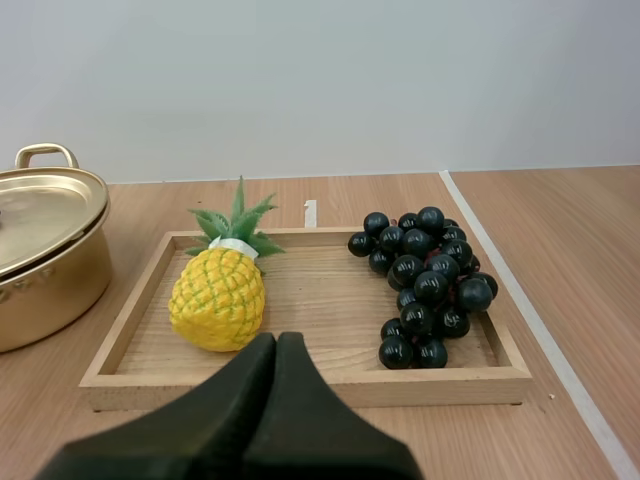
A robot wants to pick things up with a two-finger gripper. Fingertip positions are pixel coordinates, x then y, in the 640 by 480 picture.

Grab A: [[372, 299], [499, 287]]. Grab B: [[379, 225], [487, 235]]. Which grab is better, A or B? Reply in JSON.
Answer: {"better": "A", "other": "finger_hits_object"}

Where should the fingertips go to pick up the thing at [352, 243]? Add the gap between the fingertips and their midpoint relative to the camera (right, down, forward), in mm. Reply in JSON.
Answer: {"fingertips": [[374, 284], [509, 305]], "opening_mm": 90, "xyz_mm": [80, 35, 264]}

